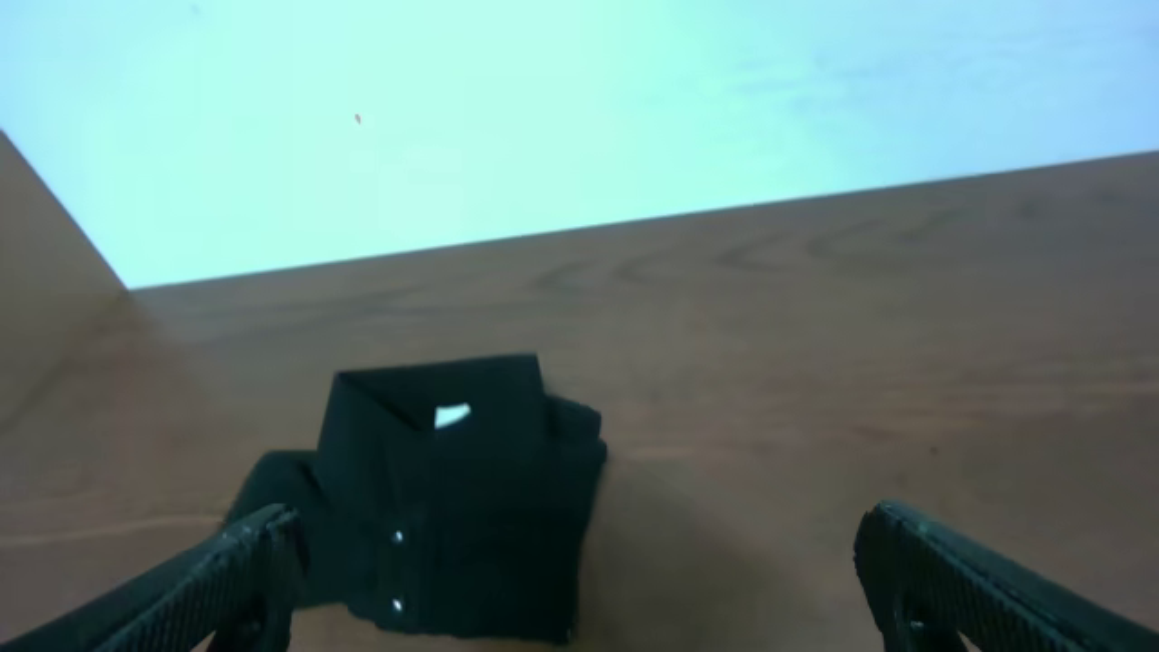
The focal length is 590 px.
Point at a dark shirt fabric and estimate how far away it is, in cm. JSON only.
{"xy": [444, 509], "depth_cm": 36.5}
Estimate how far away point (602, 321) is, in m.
0.572
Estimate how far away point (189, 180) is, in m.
0.638
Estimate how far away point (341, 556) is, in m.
0.353
